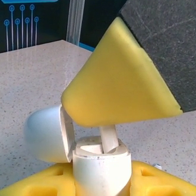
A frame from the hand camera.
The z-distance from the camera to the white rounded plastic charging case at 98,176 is 0.072 m.
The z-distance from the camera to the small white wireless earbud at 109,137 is 0.084 m.
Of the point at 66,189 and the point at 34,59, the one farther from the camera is the point at 34,59.
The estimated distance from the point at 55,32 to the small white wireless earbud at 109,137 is 0.805 m.
